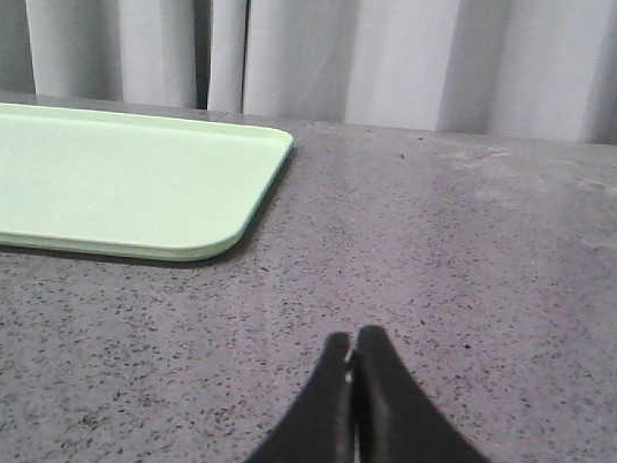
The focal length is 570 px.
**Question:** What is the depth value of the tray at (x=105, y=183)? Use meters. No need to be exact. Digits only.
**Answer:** 0.43

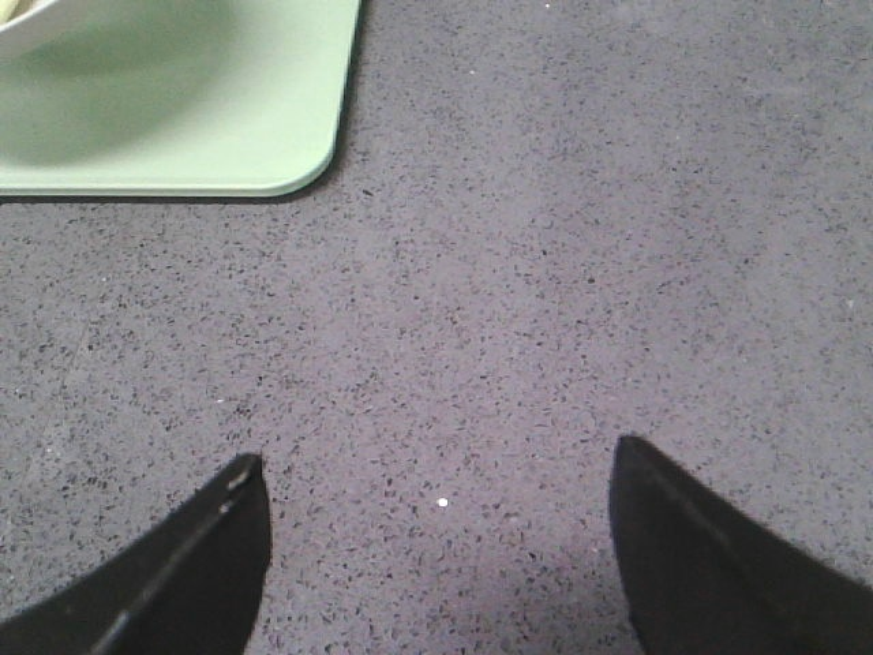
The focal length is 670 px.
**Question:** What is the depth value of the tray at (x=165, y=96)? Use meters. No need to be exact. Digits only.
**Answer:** 0.40

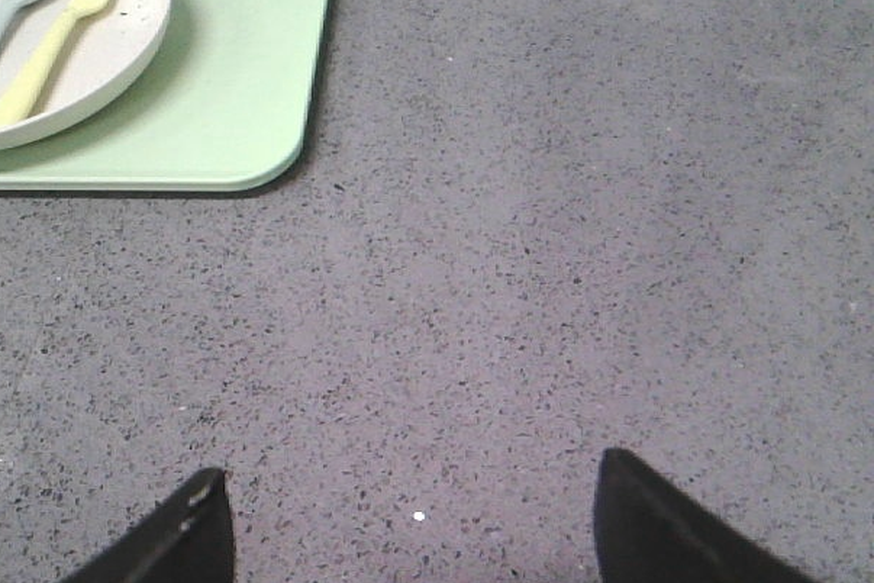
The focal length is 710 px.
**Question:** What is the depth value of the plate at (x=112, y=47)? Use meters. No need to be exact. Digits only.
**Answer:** 0.42

